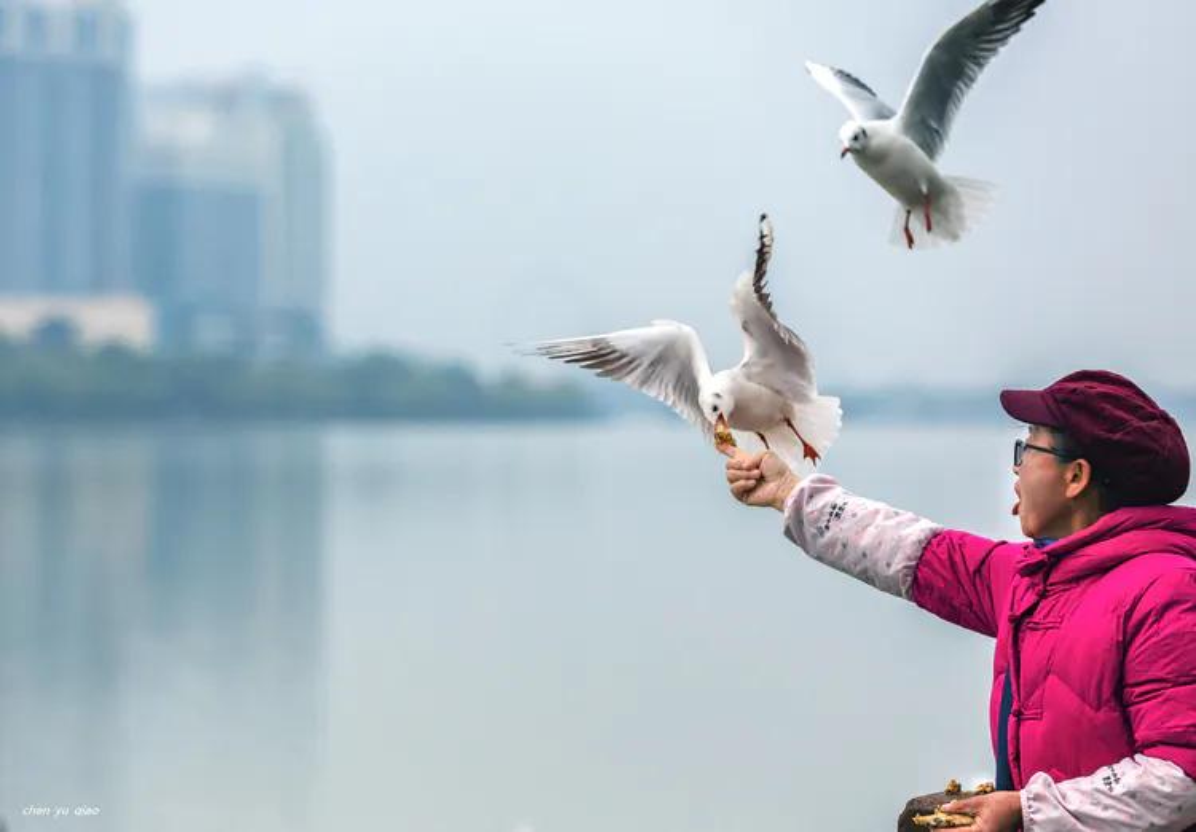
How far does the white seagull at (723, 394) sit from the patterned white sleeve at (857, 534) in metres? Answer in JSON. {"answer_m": 0.62}
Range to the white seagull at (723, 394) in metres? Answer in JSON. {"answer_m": 4.12}
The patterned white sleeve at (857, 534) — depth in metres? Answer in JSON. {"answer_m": 3.55}
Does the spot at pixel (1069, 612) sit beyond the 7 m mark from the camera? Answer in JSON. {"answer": false}
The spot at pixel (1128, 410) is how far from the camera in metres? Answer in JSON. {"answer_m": 3.24}
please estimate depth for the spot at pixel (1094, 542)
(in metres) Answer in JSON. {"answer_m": 3.23}
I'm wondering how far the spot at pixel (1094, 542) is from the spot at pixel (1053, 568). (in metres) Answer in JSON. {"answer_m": 0.06}
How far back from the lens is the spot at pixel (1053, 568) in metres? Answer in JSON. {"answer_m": 3.26}
